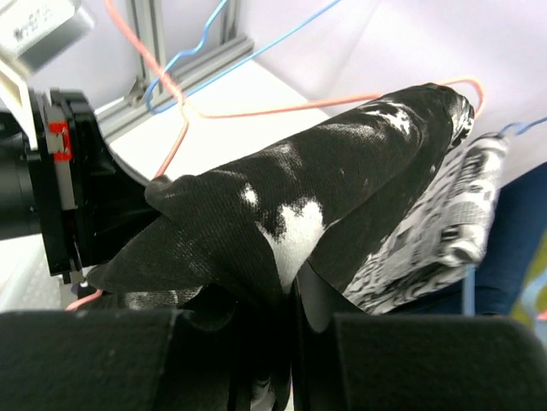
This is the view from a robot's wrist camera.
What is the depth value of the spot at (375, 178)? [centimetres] 13.6 centimetres
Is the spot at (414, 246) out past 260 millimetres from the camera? yes
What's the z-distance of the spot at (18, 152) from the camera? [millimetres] 172 millimetres
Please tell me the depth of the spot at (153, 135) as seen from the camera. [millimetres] 654 millimetres
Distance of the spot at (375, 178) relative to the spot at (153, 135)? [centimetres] 60.0 centimetres
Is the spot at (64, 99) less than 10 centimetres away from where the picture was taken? no
